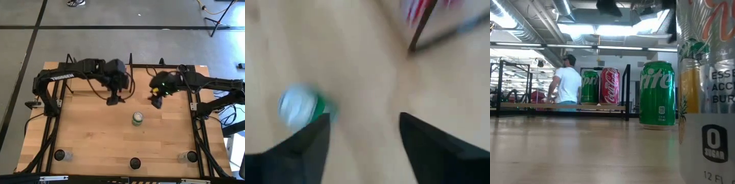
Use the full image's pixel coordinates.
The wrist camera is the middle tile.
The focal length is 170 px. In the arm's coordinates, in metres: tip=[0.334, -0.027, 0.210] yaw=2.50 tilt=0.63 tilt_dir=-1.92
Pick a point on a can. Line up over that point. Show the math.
Can: at (300, 107)
Going straight down, the gripper lands at: (379, 128)
Offset right in the image ≈ -0.098 m
Offset up in the image ≈ 0.023 m
Image right, in the arm's axes = (cos(yaw), sin(yaw)) = (cos(2.50), sin(2.50)) = (-0.801, 0.598)
Image up, in the arm's axes = (-sin(yaw), cos(yaw)) = (-0.598, -0.801)
Move = offset right × image right + offset up × image up = -0.098 × (-0.801, 0.598) + 0.023 × (-0.598, -0.801) = (0.065, -0.077) m
Goal = tip + move = (0.334, -0.027) + (0.065, -0.077) = (0.399, -0.104) m
Length of the move = √(0.065² + (-0.077)²) = 0.101 m
Lined up already (within 0.02 m)? 0.101 ≥ 0.02, so no
